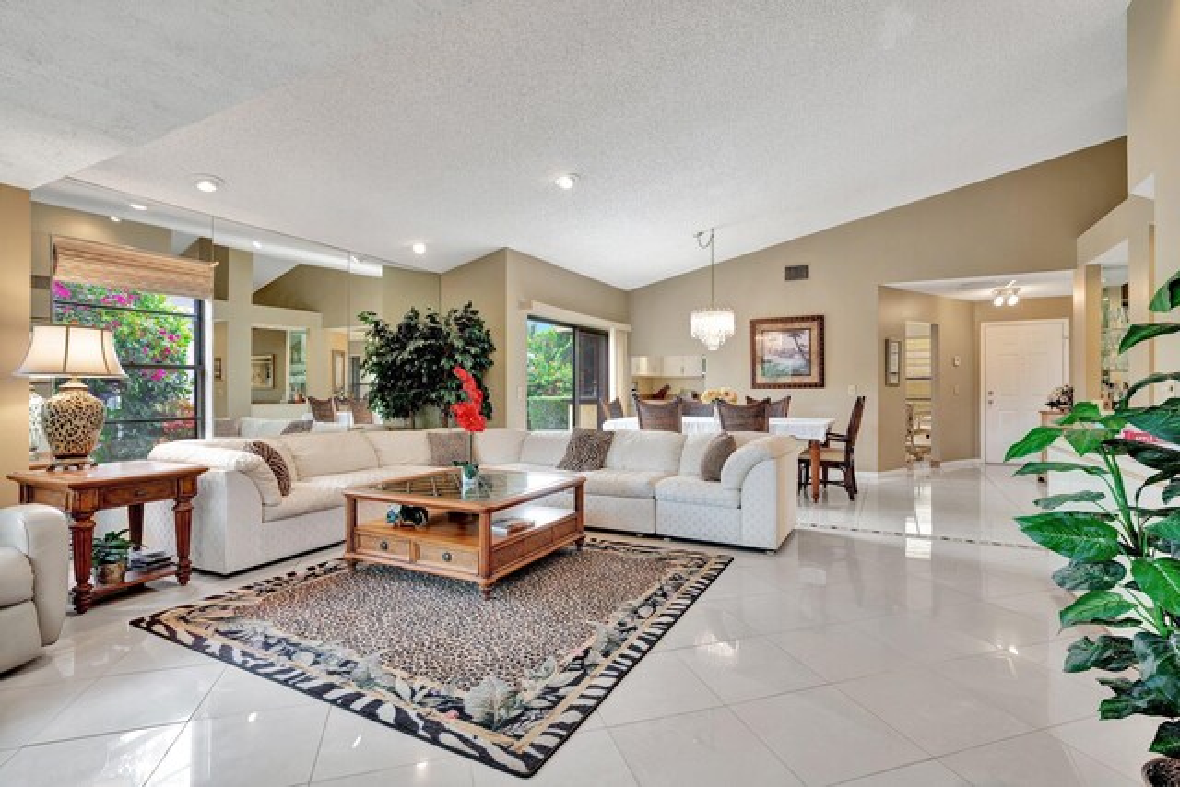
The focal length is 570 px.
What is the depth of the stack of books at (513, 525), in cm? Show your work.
Endpoints: (492, 529), (534, 521)
Actual size ≈ 26.6 cm
Size in pixels = √((534 − 492)² + (529 − 521)²) = 43 px
Depth = focal length × actual size ÷ size in pixels = 570 × 26.6 ÷ 43 = 352.6 cm
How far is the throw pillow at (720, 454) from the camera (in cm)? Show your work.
Endpoints: (728, 433), (705, 480)
Actual size ≈ 41.0 cm
Size in pixels = √((728 − 705)² + (480 − 433)²) = 52 px
Depth = focal length × actual size ÷ size in pixels = 570 × 41.0 ÷ 52 = 449.4 cm
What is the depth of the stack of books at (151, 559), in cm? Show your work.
Endpoints: (127, 561), (173, 560)
Actual size ≈ 27.3 cm
Size in pixels = √((173 − 127)² + (561 − 560)²) = 46 px
Depth = focal length × actual size ÷ size in pixels = 570 × 27.3 ÷ 46 = 338.3 cm
